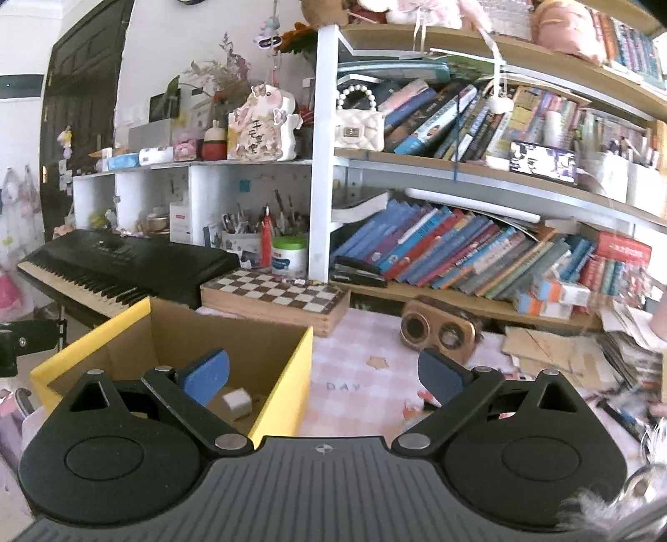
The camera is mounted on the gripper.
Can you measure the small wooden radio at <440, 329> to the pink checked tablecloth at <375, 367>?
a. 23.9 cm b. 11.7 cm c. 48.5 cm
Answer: b. 11.7 cm
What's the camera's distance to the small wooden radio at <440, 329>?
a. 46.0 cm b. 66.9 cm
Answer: a. 46.0 cm
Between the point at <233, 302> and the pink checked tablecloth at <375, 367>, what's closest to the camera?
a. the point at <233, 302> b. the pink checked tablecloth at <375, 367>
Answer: b. the pink checked tablecloth at <375, 367>
